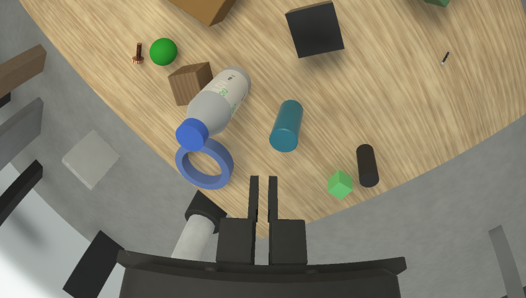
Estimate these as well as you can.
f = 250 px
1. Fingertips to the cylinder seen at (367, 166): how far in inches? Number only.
9.1
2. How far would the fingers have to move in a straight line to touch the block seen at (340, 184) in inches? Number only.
10.8
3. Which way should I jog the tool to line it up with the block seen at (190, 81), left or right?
left
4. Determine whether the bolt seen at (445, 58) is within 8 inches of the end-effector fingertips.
No
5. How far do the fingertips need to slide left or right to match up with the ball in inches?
5.3 left
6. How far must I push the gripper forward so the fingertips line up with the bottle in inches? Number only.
4.8
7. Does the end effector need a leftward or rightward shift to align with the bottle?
left
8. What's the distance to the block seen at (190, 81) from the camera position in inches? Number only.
11.8
